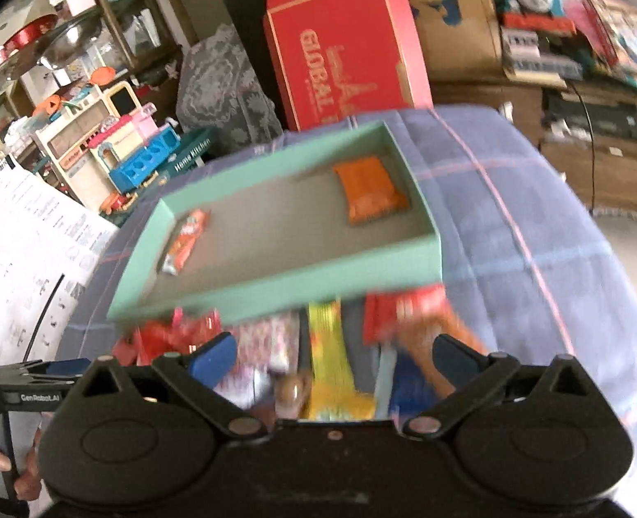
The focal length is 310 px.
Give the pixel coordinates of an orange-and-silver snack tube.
(184,241)

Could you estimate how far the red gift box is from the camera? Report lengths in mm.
563 mm

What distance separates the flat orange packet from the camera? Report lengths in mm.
345 mm

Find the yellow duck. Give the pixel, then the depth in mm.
no yellow duck in this image

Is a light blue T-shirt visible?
no

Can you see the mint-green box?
yes

